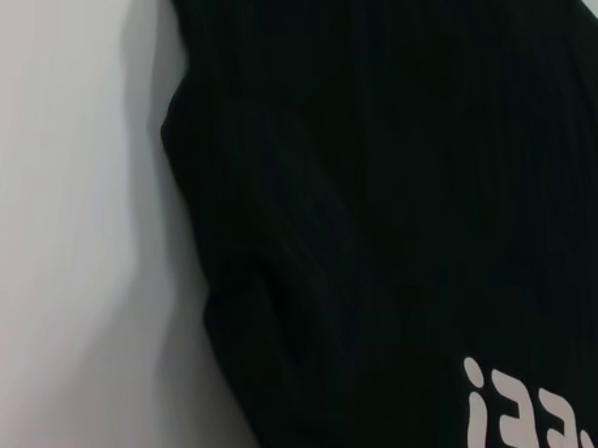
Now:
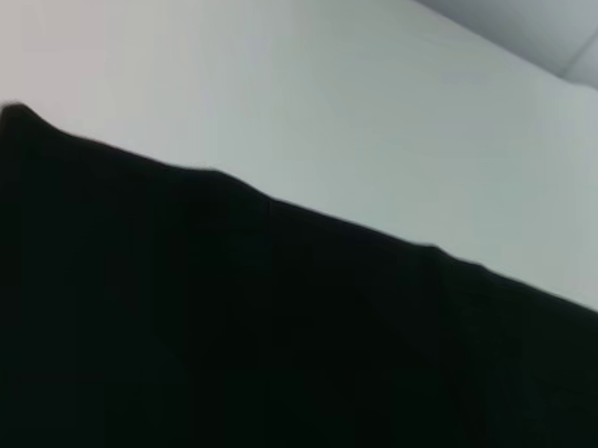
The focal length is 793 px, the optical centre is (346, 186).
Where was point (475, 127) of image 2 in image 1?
out of view
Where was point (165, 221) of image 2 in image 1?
out of view
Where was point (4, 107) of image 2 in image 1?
out of view
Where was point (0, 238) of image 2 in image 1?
out of view
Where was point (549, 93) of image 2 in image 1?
out of view
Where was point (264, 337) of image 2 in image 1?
out of view
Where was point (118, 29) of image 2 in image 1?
out of view
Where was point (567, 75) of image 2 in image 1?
out of view
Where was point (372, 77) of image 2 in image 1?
out of view
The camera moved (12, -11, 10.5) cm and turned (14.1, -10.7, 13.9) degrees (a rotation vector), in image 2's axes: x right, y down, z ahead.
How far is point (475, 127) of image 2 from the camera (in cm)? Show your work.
In image 1: out of view, so can't triangulate
Depth by eye: about 66.2 cm
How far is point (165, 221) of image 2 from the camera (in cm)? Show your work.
In image 1: out of view, so can't triangulate
Depth by eye: about 37.6 cm
